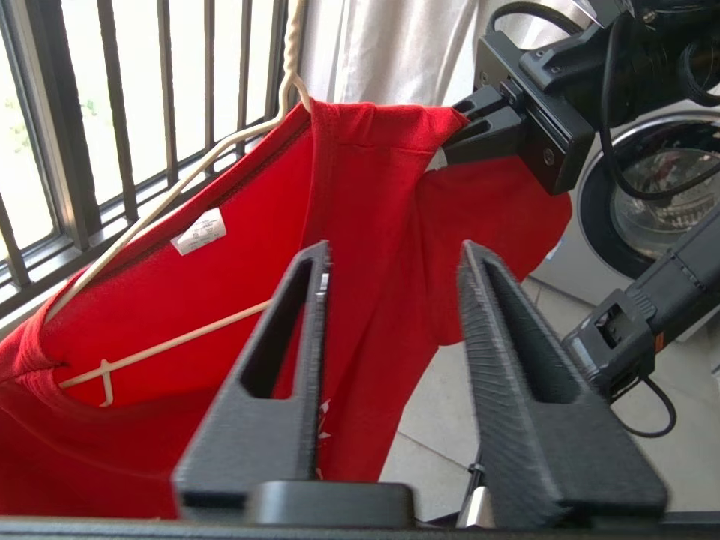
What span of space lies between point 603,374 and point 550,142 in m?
0.330

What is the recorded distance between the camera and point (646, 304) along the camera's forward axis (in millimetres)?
558

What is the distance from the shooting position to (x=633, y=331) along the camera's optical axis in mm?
555

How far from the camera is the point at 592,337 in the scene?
58.4cm

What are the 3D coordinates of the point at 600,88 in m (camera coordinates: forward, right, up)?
(0.347, 0.167, 0.127)

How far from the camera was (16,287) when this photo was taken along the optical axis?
1.048 meters

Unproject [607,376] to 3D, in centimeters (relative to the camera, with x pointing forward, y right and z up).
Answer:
(55.8, 27.8, -12.1)

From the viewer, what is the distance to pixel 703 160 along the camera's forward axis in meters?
1.074

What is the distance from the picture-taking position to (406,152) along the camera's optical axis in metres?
0.333

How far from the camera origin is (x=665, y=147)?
1.073 meters

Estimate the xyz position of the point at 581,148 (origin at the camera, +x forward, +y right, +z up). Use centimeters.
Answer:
(32.5, 14.4, 8.0)

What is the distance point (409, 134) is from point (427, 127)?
0.013 m

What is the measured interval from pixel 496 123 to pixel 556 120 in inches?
1.60

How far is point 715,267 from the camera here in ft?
1.732

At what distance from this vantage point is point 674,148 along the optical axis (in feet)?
3.528
